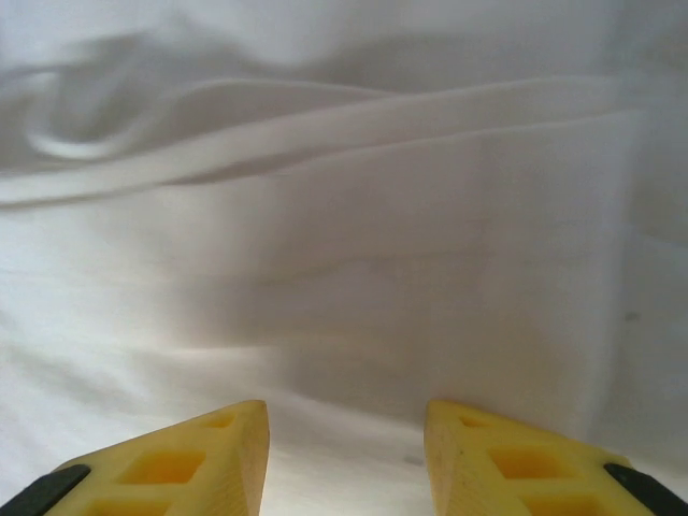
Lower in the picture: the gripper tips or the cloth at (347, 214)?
The gripper tips.
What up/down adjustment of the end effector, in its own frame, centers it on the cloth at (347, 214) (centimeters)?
up by 3.7
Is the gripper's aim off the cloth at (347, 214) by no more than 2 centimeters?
No.
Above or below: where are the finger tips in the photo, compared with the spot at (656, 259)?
Below.
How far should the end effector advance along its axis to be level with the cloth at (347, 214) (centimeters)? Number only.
3.2
